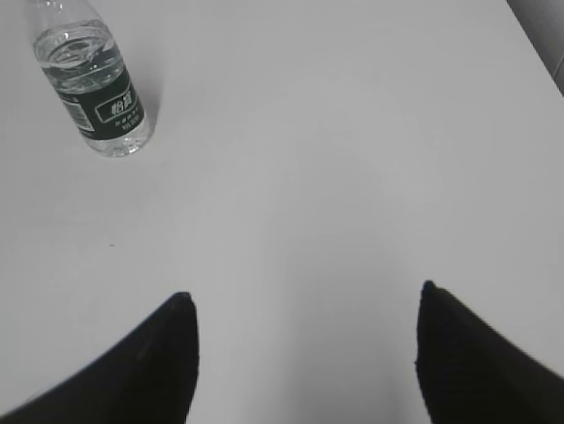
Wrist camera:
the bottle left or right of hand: left
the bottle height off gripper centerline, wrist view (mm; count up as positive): +33
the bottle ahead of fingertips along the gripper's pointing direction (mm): 285
